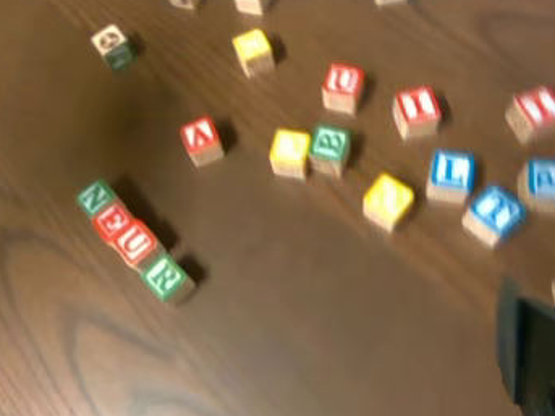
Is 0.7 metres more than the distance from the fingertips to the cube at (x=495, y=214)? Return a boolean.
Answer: True
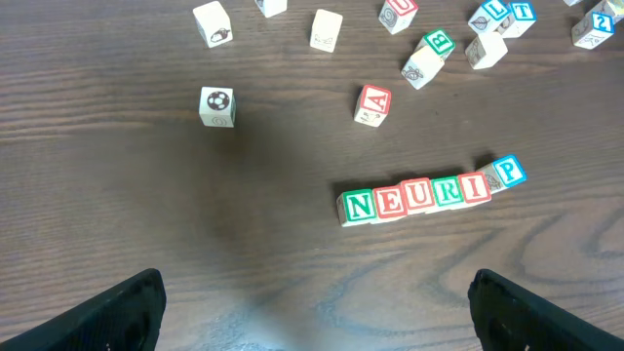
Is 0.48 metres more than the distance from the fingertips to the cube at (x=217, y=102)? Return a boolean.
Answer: True
